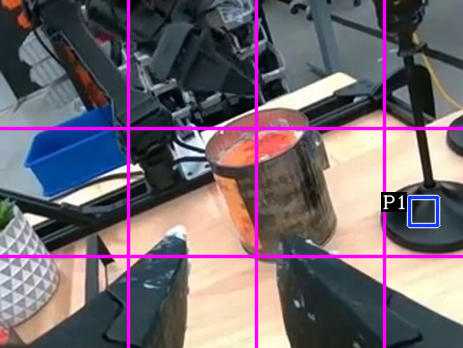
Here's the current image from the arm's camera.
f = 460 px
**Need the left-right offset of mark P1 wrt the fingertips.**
147 mm right.

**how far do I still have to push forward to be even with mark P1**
Approximately 179 mm.

